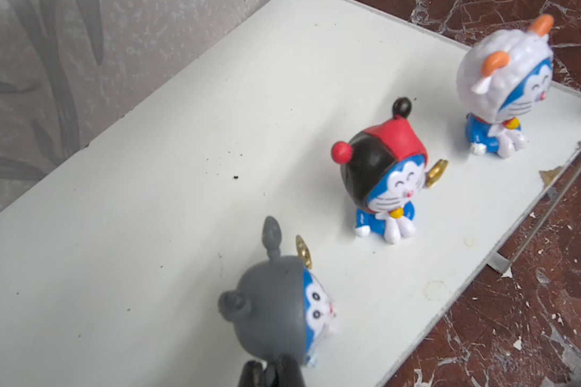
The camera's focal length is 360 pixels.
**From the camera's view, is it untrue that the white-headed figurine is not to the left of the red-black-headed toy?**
no

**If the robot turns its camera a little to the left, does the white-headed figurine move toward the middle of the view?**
no

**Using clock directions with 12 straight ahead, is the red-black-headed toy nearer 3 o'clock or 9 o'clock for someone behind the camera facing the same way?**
3 o'clock

